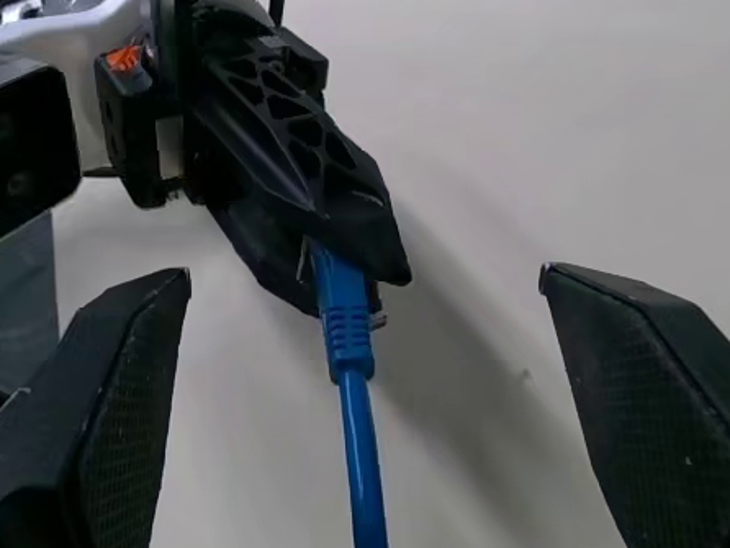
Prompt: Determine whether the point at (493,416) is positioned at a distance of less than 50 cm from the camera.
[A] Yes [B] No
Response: [A] Yes

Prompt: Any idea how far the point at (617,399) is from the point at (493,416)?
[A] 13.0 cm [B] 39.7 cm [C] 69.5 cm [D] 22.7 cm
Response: [A] 13.0 cm

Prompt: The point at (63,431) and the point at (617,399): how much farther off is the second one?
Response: 2.4 cm.

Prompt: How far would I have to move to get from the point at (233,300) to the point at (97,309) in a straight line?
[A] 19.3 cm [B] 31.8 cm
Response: [A] 19.3 cm

